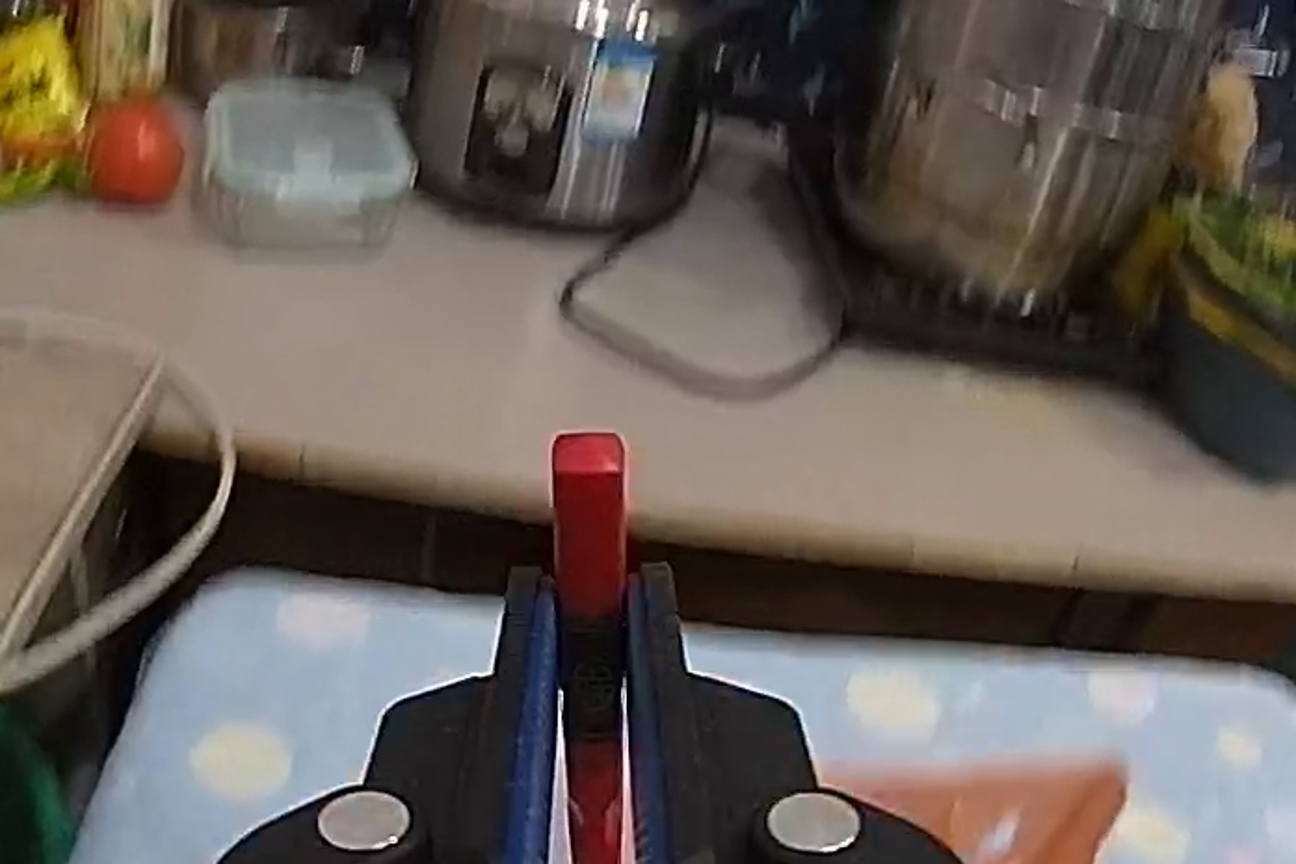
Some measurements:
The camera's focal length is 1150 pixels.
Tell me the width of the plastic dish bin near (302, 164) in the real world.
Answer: 0.151m wide.
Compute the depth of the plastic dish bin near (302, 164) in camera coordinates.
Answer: I'd estimate 0.786m.
